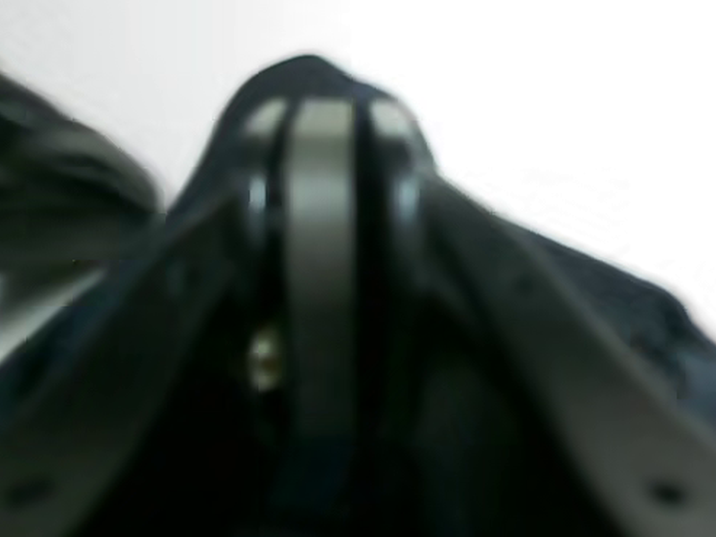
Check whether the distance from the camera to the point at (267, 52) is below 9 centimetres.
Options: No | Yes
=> No
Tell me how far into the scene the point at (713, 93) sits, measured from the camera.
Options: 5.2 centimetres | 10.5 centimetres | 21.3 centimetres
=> 21.3 centimetres
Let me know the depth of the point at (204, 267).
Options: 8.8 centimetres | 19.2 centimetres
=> 8.8 centimetres
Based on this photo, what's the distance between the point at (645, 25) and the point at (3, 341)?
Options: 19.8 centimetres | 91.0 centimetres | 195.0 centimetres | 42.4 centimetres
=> 19.8 centimetres
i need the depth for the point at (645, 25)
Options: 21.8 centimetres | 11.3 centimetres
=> 21.8 centimetres
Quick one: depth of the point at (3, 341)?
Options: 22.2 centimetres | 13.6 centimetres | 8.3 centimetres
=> 22.2 centimetres
